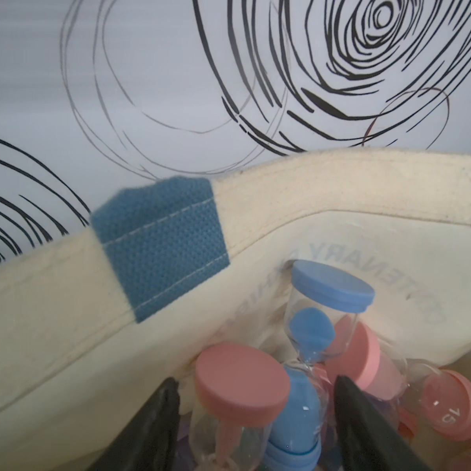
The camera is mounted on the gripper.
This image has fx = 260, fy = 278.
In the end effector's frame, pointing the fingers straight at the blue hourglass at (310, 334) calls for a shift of 30 mm right and 24 mm down.
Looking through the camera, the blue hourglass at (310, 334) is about 147 mm away.
